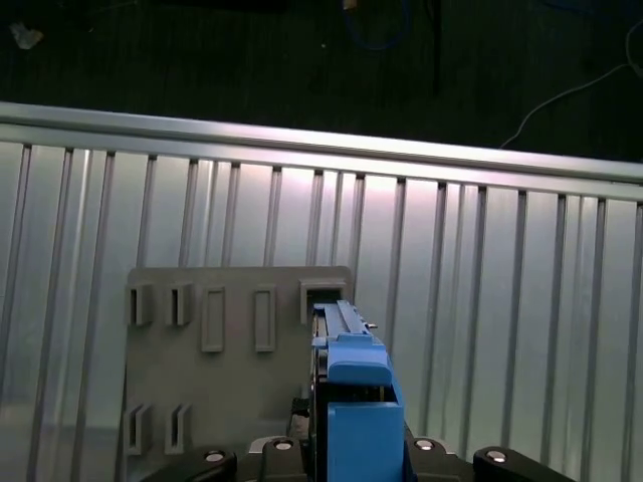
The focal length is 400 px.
The picture puts the point at (282, 133) at a depth of 376 mm.
The picture puts the point at (445, 357) at a depth of 376 mm.
The picture puts the point at (545, 81) at a depth of 1215 mm.
The picture puts the point at (434, 62) at a depth of 1209 mm.
